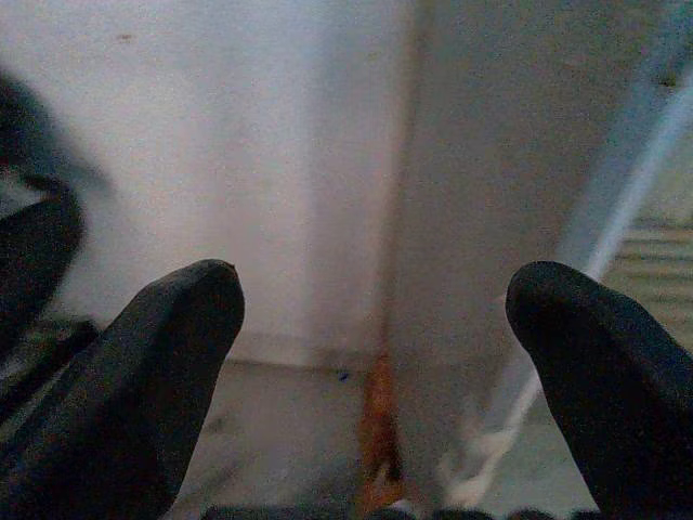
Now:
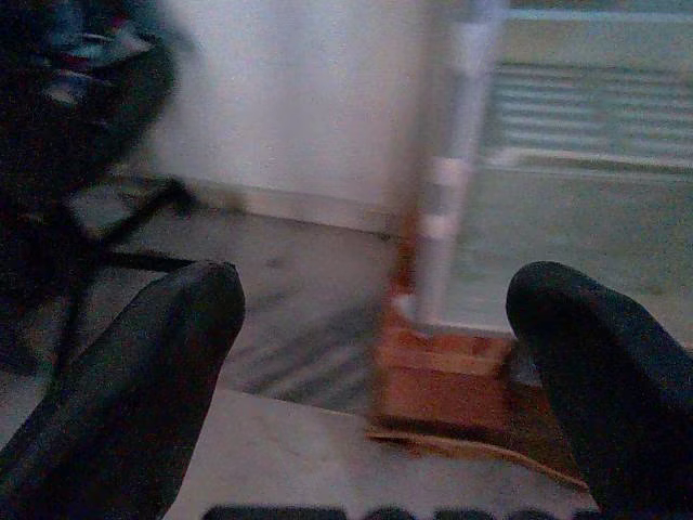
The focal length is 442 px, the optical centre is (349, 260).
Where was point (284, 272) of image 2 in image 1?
[232, 437]
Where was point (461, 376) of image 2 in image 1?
out of view
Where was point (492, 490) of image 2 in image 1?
out of view
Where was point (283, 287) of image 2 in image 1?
[232, 460]
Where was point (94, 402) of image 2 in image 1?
on the gripper
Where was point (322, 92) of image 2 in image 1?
[273, 228]
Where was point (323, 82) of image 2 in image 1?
[274, 218]
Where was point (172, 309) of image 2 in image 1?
on the gripper
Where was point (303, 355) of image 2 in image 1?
out of view
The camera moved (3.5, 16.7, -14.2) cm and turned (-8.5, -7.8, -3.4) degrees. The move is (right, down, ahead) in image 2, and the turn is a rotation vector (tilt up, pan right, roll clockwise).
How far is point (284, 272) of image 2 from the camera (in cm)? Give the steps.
Same point in image 1: (232, 437)
Lens distortion: small
Corrected for the turn = (232, 437) rotated by (8.5, 7.8, 3.4) degrees = (291, 356)
Shift in y = 356 - 272 = 84 px
Pixels from centre = 356 - 260 = 96 px
Depth = (focal length * move down - pixels from centre * move ahead) / shift = (442 * 16.7 - 96 * (-14.2)) / 84 = (7381.4 - (-1363.2)) / 84 = 8744.6 / 84 = 104.1 cm
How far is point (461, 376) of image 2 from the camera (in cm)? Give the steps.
Same point in image 1: out of view, so can't triangulate
Estimated depth ≈ 79.5 cm
